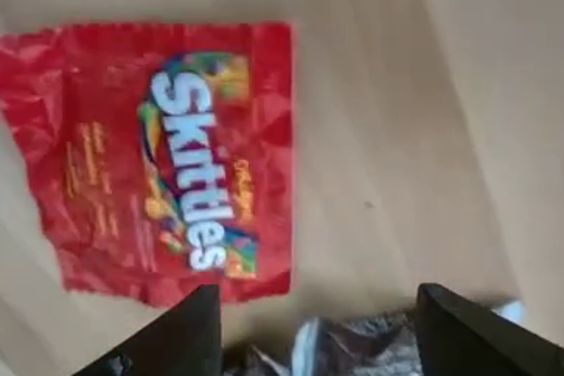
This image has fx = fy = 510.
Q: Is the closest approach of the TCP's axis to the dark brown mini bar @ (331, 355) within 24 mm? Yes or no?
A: No
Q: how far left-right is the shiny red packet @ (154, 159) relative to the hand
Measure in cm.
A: 4.4 cm left, approximately.
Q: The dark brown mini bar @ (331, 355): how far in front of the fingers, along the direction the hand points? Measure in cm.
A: 4.1 cm ahead.
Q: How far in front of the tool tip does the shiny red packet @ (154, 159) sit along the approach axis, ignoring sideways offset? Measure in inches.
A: Approx. 1.3 in.
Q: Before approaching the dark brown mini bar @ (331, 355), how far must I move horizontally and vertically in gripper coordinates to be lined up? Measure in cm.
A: The gripper should go 0.5 cm right and 4.0 cm down.
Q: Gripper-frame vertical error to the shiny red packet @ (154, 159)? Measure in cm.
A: The gripper's vertical error to the shiny red packet @ (154, 159), expressed in its own frame, is 2.5 cm up.
